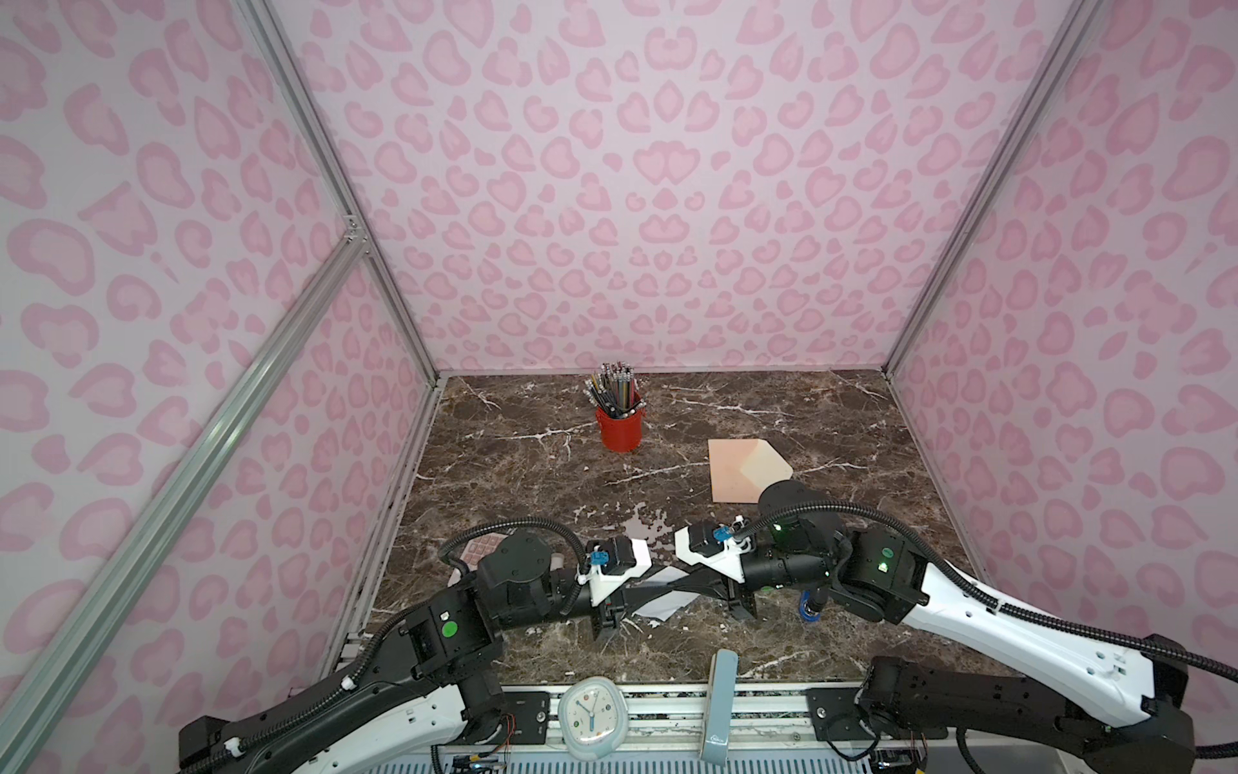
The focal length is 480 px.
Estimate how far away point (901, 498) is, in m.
1.00
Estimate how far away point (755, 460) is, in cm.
106.2
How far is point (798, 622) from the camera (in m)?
0.84
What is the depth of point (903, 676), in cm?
64.3
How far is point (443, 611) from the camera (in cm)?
50.3
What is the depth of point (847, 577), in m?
0.49
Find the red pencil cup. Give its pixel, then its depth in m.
(618, 439), 1.086 m
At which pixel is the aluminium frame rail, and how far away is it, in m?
(658, 718), 0.758 m
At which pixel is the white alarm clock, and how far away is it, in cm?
(594, 713), 72.7 cm
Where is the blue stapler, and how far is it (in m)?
(808, 616), 0.844 m
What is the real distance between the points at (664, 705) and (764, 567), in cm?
38.1
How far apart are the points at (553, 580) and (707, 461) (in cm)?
57.6
